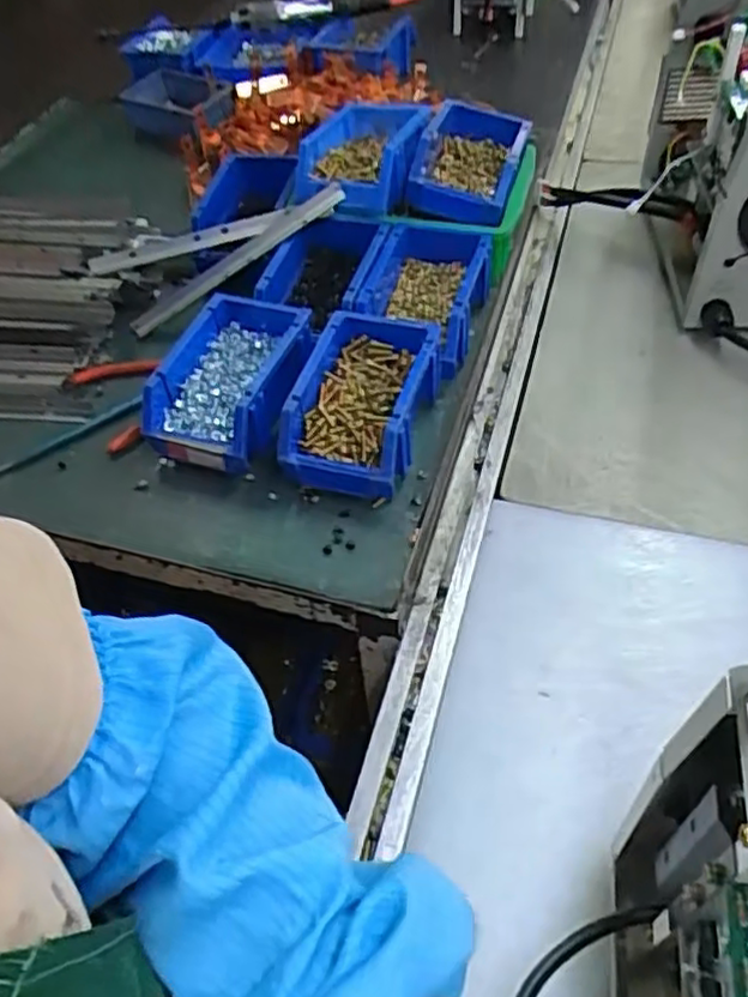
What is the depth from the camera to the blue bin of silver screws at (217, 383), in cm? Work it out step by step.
Opposite edges: (259, 301), (185, 464)
True span parallel to the image plane ≈ 16.4 cm
Span in pixels = √((259 − 185)² + (464 − 301)²) = 179 px
Focal length ≈ 760 px
Distance = focal length × true span ÷ span in pixels = 760 × 16.4 ÷ 179 = 69.6 cm
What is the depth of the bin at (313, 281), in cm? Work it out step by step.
Opposite edges: (373, 222), (313, 331)
True span parallel to the image plane ≈ 12.6 cm
Span in pixels = √((373 − 313)² + (331 − 222)²) = 124 px
Distance = focal length × true span ÷ span in pixels = 760 × 12.6 ÷ 124 = 77.2 cm
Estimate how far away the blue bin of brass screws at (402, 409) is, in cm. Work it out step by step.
Opposite edges: (390, 319), (325, 491)
True span parallel to the image plane ≈ 16.2 cm
Span in pixels = √((390 − 325)² + (491 − 319)²) = 184 px
Distance = focal length × true span ÷ span in pixels = 760 × 16.2 ÷ 184 = 66.9 cm
